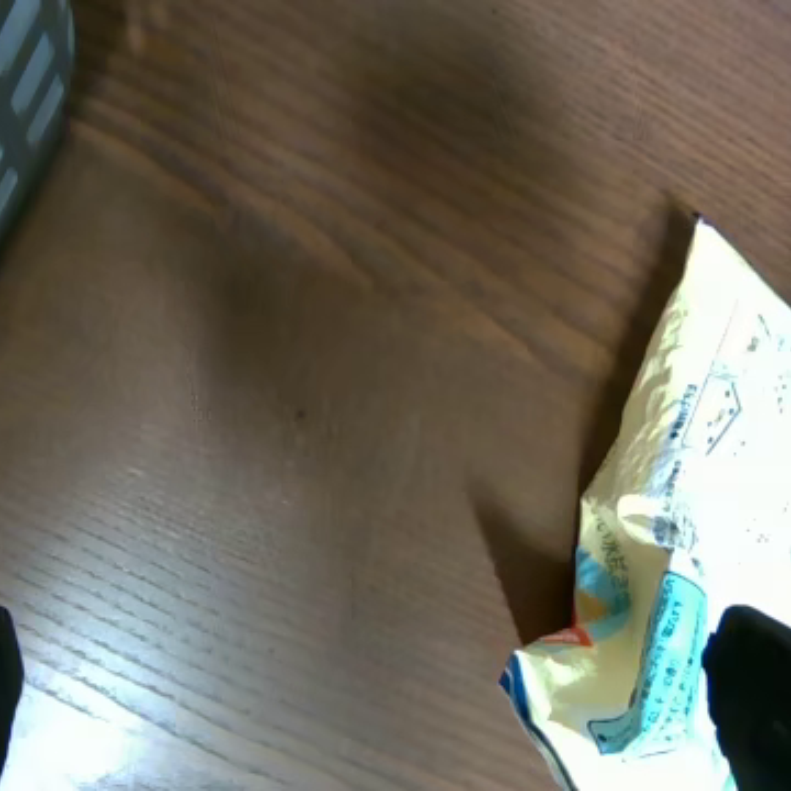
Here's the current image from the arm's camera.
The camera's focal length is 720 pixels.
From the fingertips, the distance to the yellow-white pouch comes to 19.8 cm.
